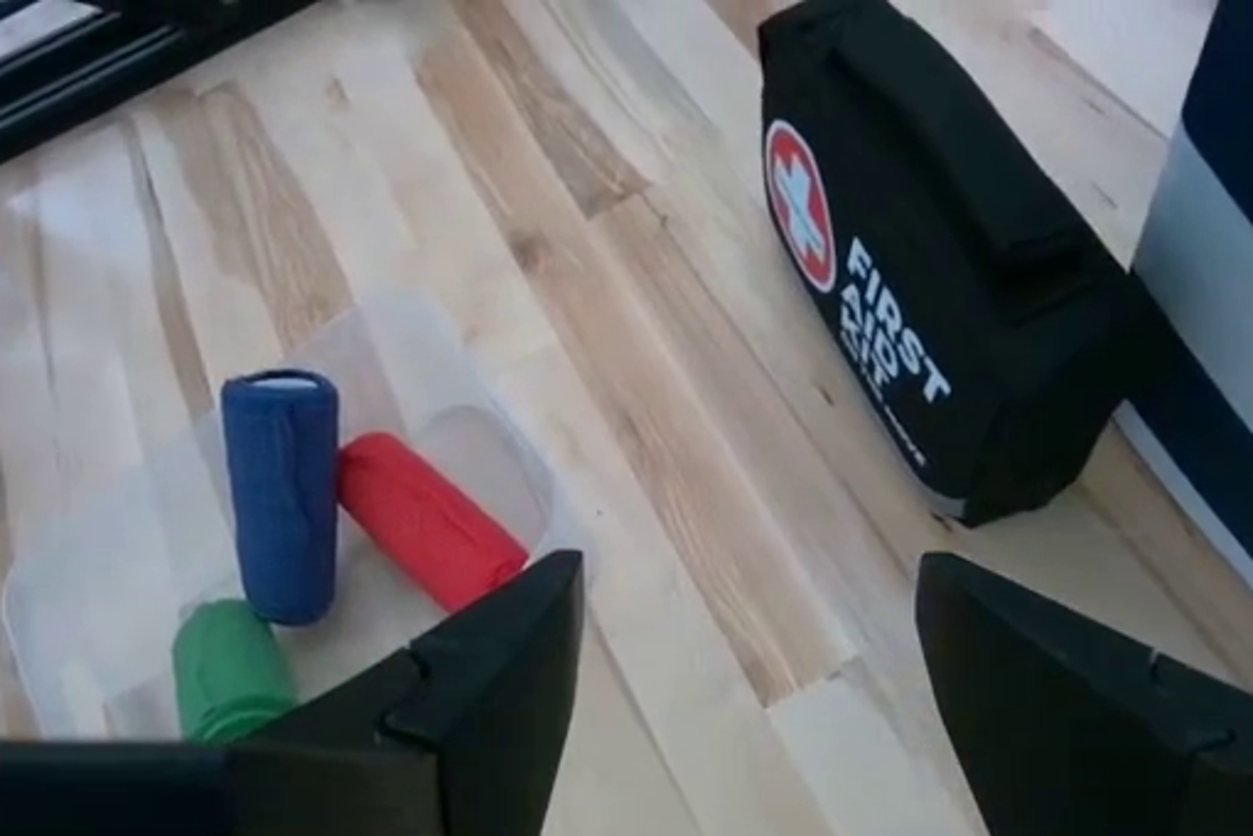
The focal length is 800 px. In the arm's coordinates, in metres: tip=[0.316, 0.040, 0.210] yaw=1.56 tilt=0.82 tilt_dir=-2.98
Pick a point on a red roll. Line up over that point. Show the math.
Red roll: at (433, 529)
Where the gripper would land: (814, 740)
Error right in the picture ≈ -0.145 m
Error up in the picture ≈ 0.078 m
Picture right, in the arm's axes = (cos(yaw), sin(yaw)) = (cos(1.56), sin(1.56)) = (0.011, 1.000)
Picture up, in the arm's axes = (-sin(yaw), cos(yaw)) = (-1.000, 0.011)
Move = error right × picture right + error up × picture up = -0.145 × (0.011, 1.000) + 0.078 × (-1.000, 0.011) = (-0.080, -0.144) m
Target = tip + move = (0.316, 0.040) + (-0.080, -0.144) = (0.236, -0.104) m
Distance to move = √((-0.080)² + (-0.144)²) = 0.165 m
Already lined up (within 0.02 m)? 0.165 ≥ 0.02, so no
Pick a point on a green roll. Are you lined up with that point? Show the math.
Green roll: at (229, 665)
Where the gripper would land: (814, 740)
Error right in the picture ≈ -0.203 m
Error up in the picture ≈ 0.022 m
Picture right, in the arm's axes = (cos(yaw), sin(yaw)) = (cos(1.56), sin(1.56)) = (0.011, 1.000)
Picture up, in the arm's axes = (-sin(yaw), cos(yaw)) = (-1.000, 0.011)
Move = error right × picture right + error up × picture up = -0.203 × (0.011, 1.000) + 0.022 × (-1.000, 0.011) = (-0.024, -0.203) m
Target = tip + move = (0.316, 0.040) + (-0.024, -0.203) = (0.292, -0.163) m
Distance to move = √((-0.024)² + (-0.203)²) = 0.204 m
Lined up (within 0.02 m)? 0.204 ≥ 0.02, so no
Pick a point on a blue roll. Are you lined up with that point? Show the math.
Blue roll: at (278, 404)
Where the gripper would land: (814, 740)
Error right in the picture ≈ -0.187 m
Error up in the picture ≈ 0.113 m
Picture right, in the arm's axes = (cos(yaw), sin(yaw)) = (cos(1.56), sin(1.56)) = (0.011, 1.000)
Picture up, in the arm's axes = (-sin(yaw), cos(yaw)) = (-1.000, 0.011)
Move = error right × picture right + error up × picture up = -0.187 × (0.011, 1.000) + 0.113 × (-1.000, 0.011) = (-0.115, -0.186) m
Target = tip + move = (0.316, 0.040) + (-0.115, -0.186) = (0.201, -0.146) m
Distance to move = √((-0.115)² + (-0.186)²) = 0.219 m
Lined up (within 0.02 m)? 0.219 ≥ 0.02, so no
